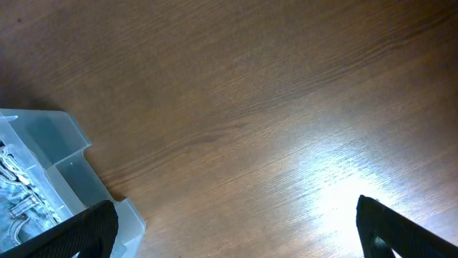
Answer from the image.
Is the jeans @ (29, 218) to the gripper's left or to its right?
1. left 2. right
1
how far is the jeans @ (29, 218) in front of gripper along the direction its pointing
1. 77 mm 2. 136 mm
2
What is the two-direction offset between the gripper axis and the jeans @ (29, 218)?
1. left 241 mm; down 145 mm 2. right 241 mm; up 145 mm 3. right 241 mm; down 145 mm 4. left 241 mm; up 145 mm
1
